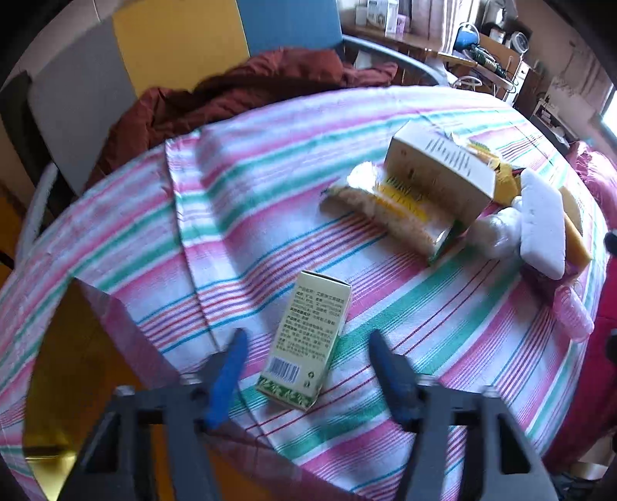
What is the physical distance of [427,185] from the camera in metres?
0.173

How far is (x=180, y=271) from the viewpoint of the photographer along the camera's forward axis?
16.8 cm

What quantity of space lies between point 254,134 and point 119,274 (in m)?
0.209

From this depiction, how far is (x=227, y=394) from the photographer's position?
0.255 ft

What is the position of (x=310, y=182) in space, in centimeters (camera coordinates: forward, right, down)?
(20.3, 0.3, -7.9)

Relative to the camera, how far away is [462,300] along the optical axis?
0.155 meters

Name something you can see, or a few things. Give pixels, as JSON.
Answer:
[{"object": "gold tray", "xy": [73, 370]}]

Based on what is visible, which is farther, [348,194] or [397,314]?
[348,194]

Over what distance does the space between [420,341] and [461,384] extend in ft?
0.160

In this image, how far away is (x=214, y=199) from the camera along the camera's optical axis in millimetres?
207

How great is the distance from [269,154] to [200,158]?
0.288ft

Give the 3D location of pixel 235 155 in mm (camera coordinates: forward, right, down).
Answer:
(222, -76, -121)

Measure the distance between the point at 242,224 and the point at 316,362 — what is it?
0.127 m

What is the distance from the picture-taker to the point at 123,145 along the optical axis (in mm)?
274

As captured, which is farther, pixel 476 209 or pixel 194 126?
pixel 194 126

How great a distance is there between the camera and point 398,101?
0.946 ft

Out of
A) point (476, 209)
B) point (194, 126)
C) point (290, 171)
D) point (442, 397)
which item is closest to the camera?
point (442, 397)

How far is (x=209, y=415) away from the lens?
6.0 centimetres
